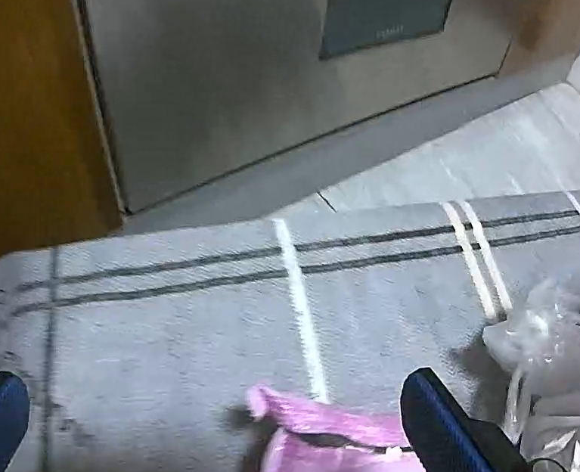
Of point [41, 207] and point [537, 276], nearest the camera position is point [537, 276].
The torn pink plastic pouch at pixel [330, 464] lies at a distance from point [290, 327] of about 9.2 centimetres.
The camera is separated from the torn pink plastic pouch at pixel [330, 464] by 15.5 centimetres.
Relative to the camera, point [522, 364] sits at a depth of 20.2 centimetres.
For point [290, 327] versus point [248, 100], the deeper object is point [248, 100].
The camera sees point [213, 433] at a depth of 20.0 centimetres.
Going straight from point [537, 276] to point [248, 100] covers 27.1 centimetres.
Looking through the camera, point [505, 31] is about 57.4 centimetres away.
